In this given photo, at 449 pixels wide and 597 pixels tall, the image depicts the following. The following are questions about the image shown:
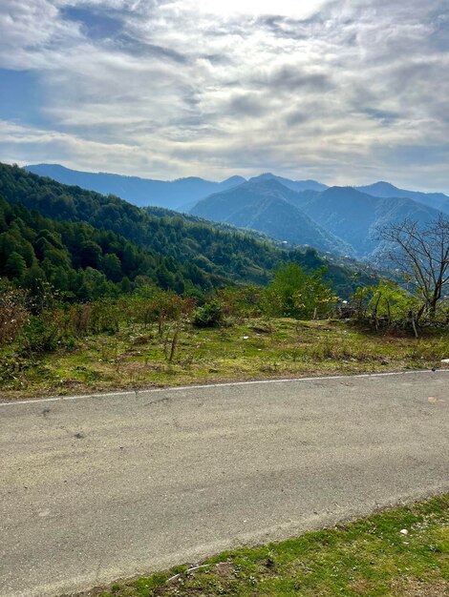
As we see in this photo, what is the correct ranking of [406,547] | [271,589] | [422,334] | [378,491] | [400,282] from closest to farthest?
[271,589], [406,547], [378,491], [422,334], [400,282]

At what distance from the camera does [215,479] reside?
6059 millimetres

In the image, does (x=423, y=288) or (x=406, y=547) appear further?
(x=423, y=288)

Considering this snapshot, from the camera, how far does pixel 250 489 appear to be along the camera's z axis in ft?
19.4

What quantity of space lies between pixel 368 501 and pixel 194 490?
8.48ft

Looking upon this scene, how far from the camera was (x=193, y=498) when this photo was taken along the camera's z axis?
561 cm

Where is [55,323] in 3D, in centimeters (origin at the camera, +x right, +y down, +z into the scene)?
(-526, 79, 1244)

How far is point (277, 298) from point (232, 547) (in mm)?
25032

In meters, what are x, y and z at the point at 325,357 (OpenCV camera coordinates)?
(3.31, 1.93, 13.09)

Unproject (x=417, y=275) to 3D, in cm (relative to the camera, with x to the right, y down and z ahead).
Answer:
(928, -112, 1914)

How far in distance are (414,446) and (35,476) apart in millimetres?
6541

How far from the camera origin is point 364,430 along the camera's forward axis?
7.98 m

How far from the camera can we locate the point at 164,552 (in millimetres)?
4637

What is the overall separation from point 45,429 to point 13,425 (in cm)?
57

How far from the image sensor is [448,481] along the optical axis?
6.57m

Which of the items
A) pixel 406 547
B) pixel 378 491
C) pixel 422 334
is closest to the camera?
pixel 406 547

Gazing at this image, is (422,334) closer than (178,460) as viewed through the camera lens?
No

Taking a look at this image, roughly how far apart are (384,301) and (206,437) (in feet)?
53.1

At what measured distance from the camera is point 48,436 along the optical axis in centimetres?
681

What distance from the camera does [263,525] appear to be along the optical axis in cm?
522

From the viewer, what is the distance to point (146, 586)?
13.6ft

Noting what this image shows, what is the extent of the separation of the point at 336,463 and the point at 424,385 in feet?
17.5

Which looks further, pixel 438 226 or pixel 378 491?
pixel 438 226
